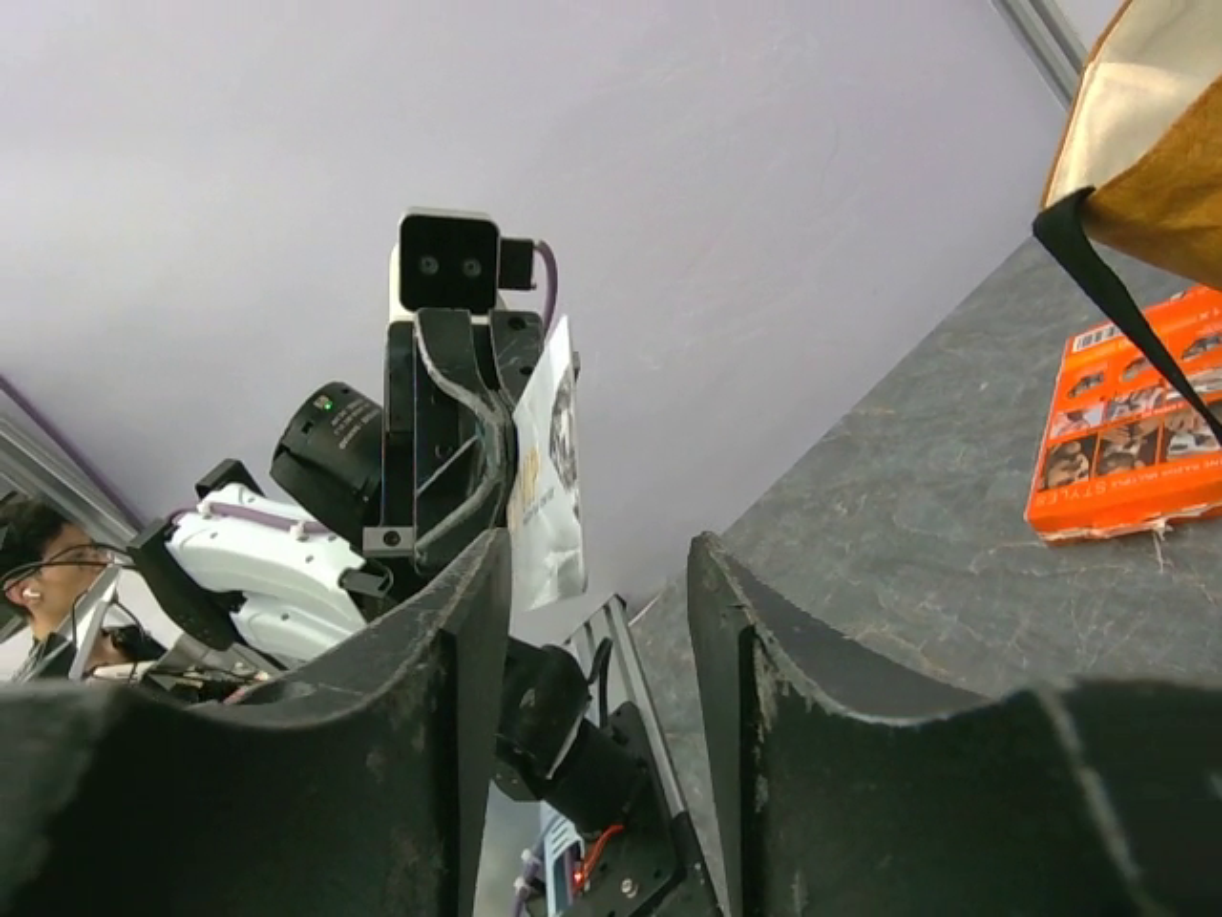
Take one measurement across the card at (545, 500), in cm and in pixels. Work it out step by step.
Actual size ≈ 5.5 cm
Edges: (539, 359), (550, 603)
Apparent size = √((550 - 539)² + (603 - 359)²) = 244 px
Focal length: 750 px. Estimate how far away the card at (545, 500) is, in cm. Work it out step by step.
Distance from the camera = focal length × actual size / apparent size = 750 × 5.5 / 244 = 16.9 cm
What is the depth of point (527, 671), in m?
0.498
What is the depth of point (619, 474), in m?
0.813
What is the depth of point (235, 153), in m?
0.689
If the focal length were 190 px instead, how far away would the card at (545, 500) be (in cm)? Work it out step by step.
Distance from the camera = focal length × actual size / apparent size = 190 × 5.5 / 244 = 4.3 cm
